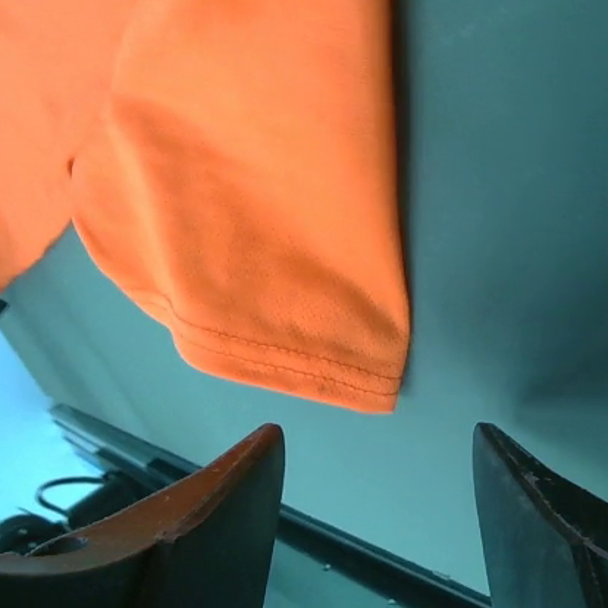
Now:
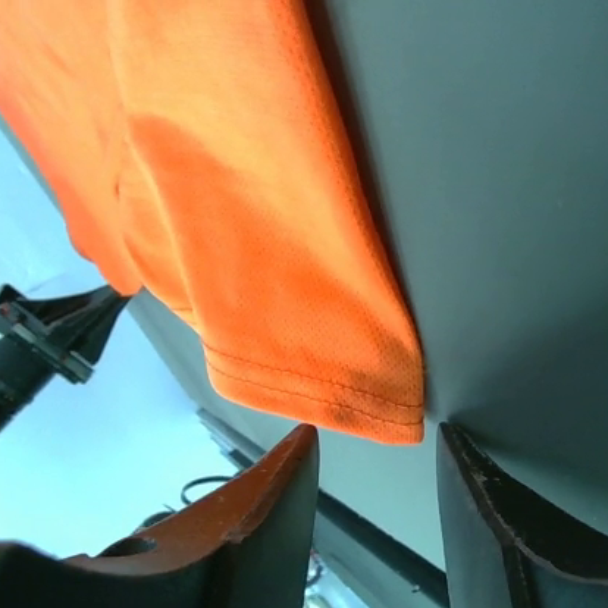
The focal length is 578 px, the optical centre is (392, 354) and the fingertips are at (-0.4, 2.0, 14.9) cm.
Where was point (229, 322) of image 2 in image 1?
[216, 300]
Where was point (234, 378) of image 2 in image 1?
[216, 352]
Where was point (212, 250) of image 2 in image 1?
[200, 232]
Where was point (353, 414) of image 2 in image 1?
[336, 386]
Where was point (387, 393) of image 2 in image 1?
[371, 366]
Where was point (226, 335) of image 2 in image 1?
[212, 312]
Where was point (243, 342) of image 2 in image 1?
[229, 319]
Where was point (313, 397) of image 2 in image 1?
[298, 370]
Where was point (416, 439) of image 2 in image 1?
[390, 408]
